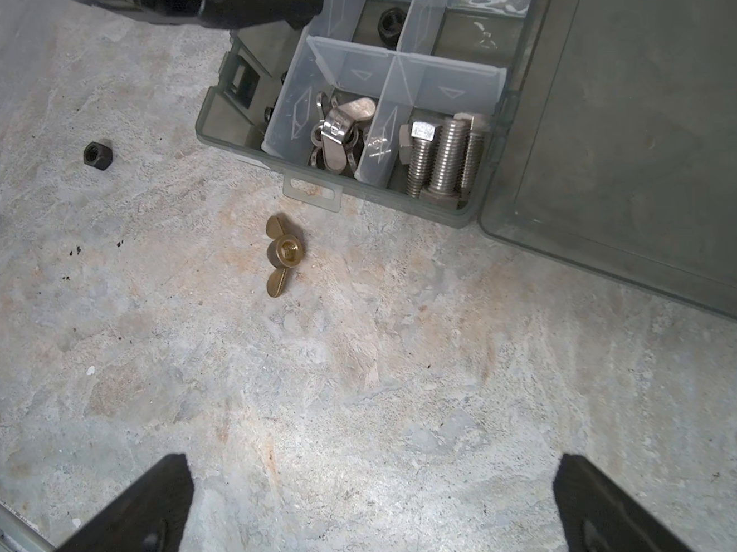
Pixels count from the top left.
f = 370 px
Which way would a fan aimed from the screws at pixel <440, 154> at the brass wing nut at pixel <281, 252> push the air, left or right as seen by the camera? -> left
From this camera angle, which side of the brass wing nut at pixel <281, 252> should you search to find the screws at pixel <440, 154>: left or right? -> right
